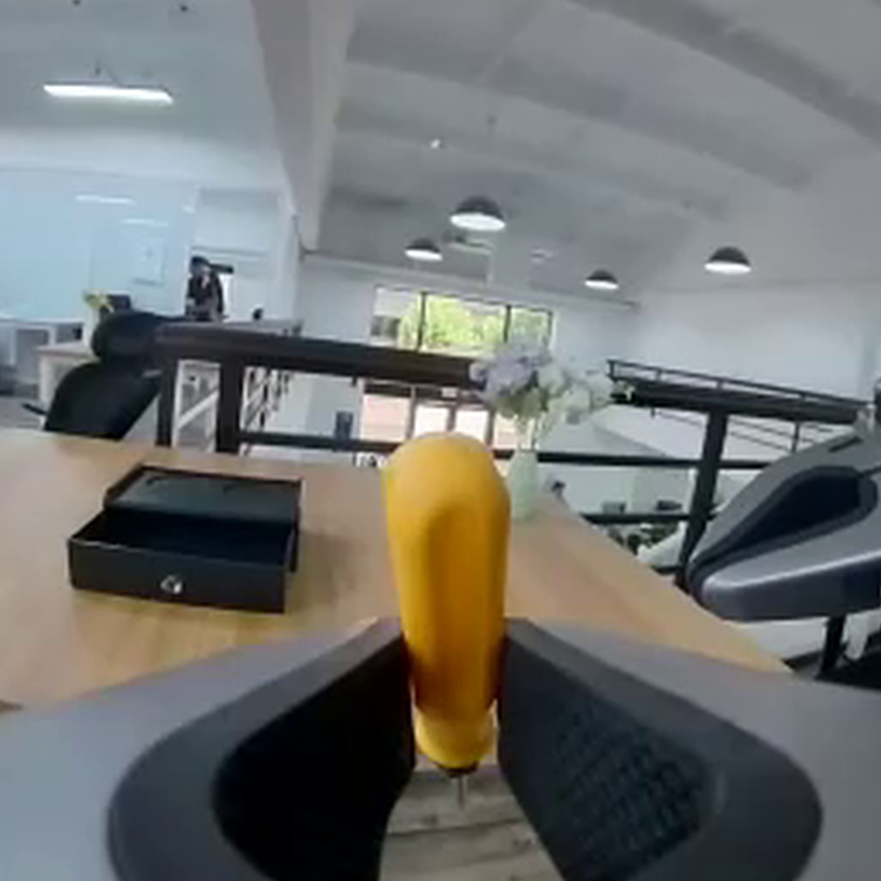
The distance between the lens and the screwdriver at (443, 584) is 9.3cm.
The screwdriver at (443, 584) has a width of 2.1cm.
